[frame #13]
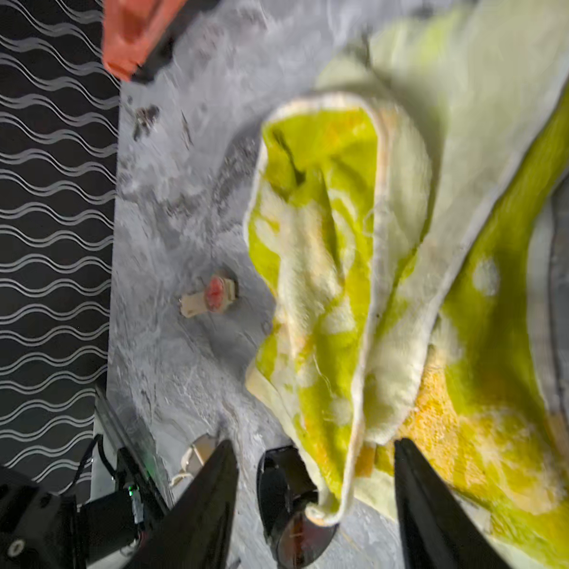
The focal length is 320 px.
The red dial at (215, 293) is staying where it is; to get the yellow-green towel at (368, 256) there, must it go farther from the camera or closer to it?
farther
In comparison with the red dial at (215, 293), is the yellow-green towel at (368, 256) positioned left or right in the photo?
right
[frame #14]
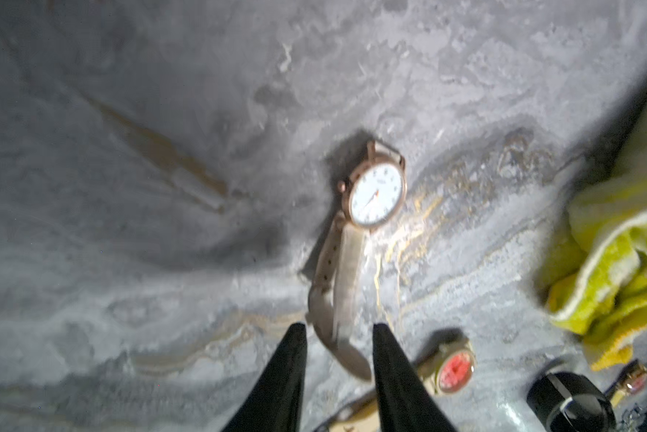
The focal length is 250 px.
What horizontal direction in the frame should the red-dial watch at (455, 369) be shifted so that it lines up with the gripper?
left
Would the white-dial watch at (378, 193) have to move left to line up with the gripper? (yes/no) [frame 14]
Yes.
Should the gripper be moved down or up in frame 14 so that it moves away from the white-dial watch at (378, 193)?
down
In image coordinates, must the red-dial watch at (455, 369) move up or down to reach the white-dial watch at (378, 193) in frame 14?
up
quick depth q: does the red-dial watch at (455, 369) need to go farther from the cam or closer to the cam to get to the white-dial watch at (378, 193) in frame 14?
closer
